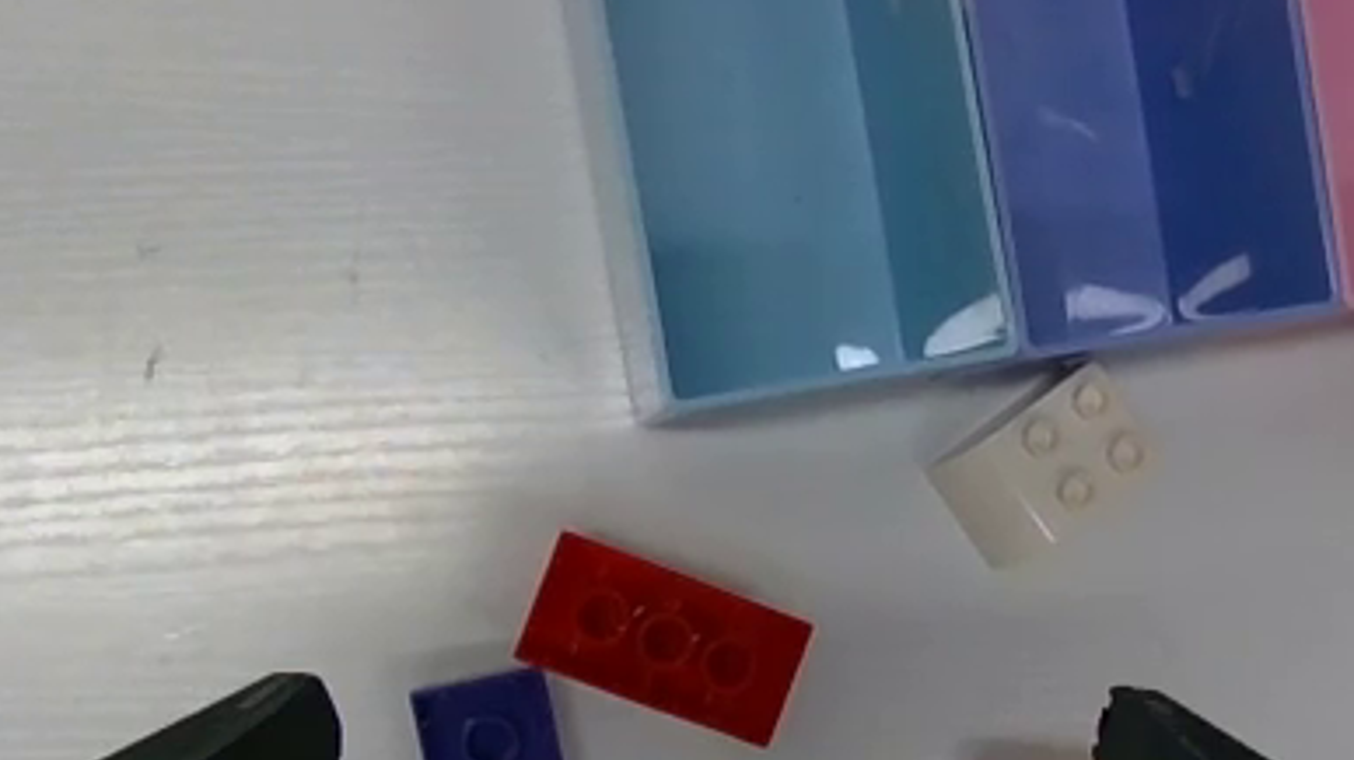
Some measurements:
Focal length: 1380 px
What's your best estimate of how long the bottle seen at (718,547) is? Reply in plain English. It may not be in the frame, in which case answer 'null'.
null

